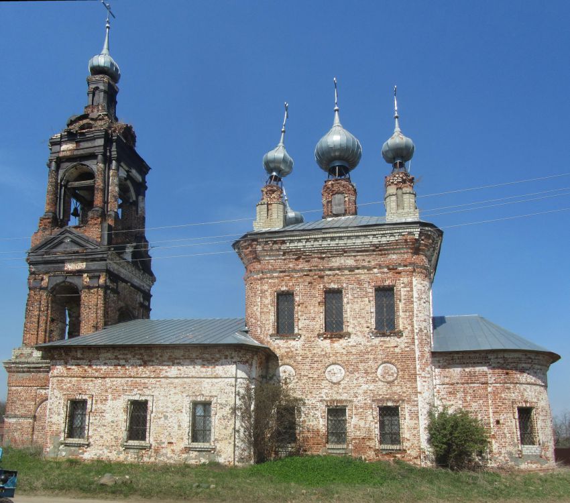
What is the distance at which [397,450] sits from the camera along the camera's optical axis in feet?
57.2

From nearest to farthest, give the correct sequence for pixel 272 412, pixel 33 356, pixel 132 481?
1. pixel 132 481
2. pixel 272 412
3. pixel 33 356

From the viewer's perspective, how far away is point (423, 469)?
648 inches

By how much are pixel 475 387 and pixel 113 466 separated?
10.8 meters

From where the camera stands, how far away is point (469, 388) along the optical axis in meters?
18.0

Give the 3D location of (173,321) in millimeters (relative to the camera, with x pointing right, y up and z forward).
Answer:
(-3994, -2507, 21359)

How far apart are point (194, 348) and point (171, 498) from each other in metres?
4.97

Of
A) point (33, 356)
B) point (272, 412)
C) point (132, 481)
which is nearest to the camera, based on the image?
point (132, 481)

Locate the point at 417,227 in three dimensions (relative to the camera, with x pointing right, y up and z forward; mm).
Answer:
(4200, 776, 18938)

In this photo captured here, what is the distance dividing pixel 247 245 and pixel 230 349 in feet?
13.1

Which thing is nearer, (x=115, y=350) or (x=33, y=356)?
(x=115, y=350)

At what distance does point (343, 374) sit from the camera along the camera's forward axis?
1845 cm

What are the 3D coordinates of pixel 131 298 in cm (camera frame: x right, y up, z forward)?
(-633, -192, 2456)

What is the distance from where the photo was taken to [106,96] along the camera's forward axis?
86.7ft

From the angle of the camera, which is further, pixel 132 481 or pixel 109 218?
pixel 109 218

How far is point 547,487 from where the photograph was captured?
49.9 feet

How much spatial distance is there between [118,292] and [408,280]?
450 inches

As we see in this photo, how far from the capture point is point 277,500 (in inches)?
527

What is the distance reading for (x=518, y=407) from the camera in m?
17.7

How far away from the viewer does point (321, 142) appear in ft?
80.0

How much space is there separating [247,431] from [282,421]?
49.9 inches

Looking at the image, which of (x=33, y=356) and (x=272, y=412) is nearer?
(x=272, y=412)

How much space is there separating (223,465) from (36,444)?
789 centimetres
